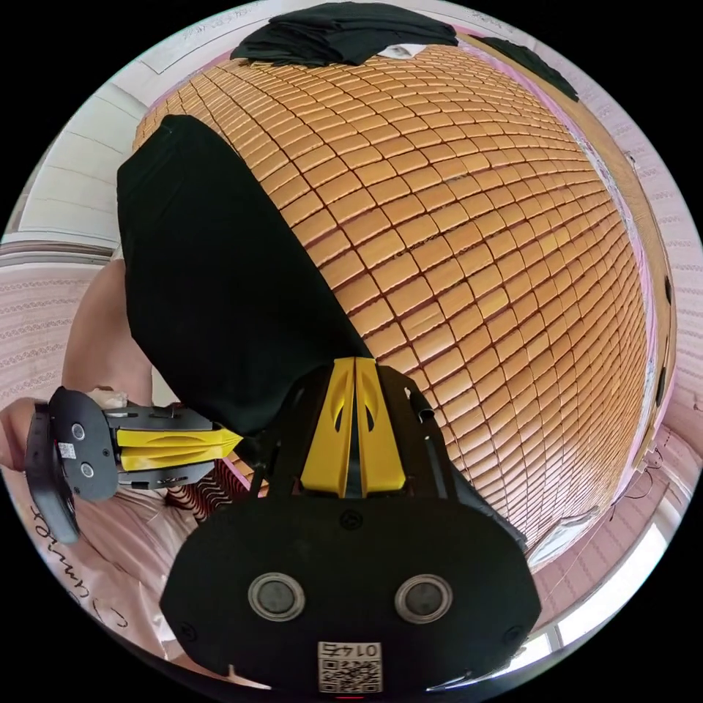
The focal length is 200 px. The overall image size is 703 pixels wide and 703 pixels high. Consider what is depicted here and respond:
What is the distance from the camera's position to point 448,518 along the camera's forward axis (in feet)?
0.14

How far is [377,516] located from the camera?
0.145 feet

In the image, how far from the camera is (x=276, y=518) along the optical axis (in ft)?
0.14
